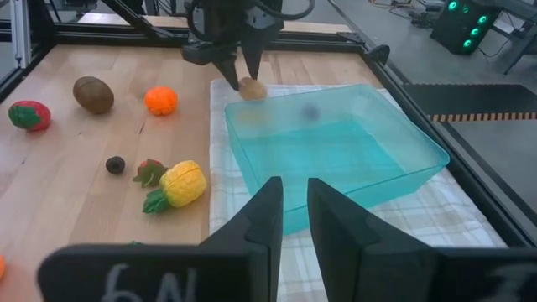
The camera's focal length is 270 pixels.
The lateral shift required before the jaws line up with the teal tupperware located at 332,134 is 9.9 cm to the right.
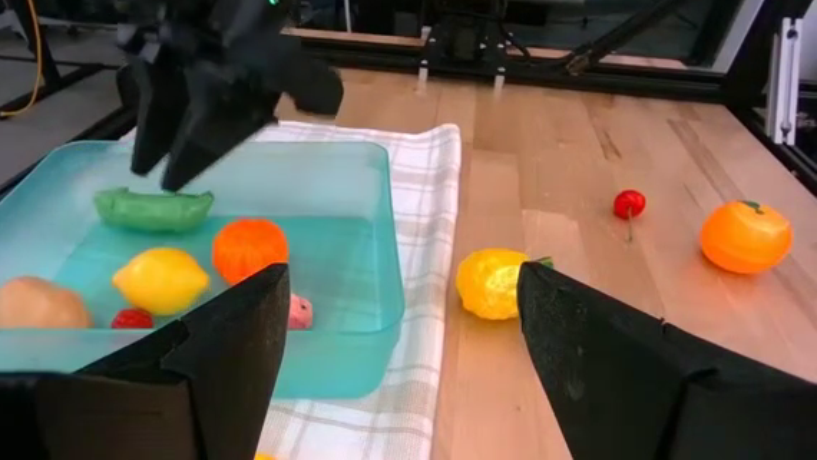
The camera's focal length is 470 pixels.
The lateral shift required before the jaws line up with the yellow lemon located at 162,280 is 13.3 cm to the left.
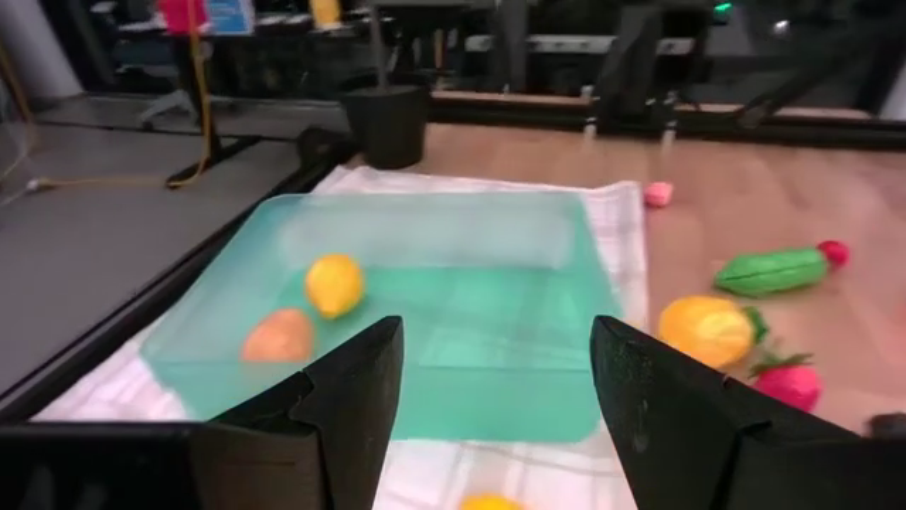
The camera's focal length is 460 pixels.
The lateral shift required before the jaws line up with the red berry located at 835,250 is 29.7 cm to the right.
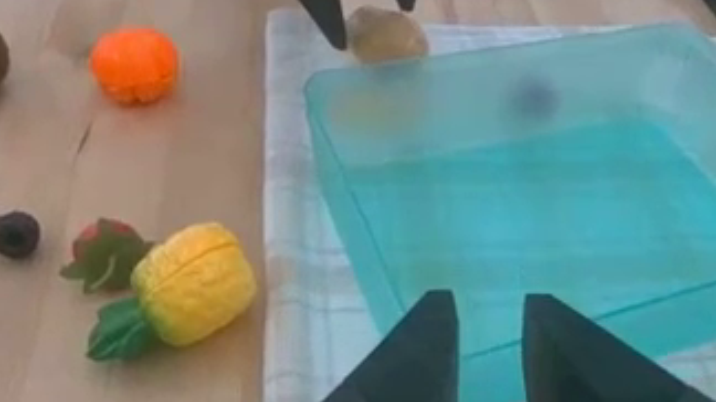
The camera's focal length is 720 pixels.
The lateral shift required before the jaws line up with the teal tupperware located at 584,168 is 9.4 cm to the right.
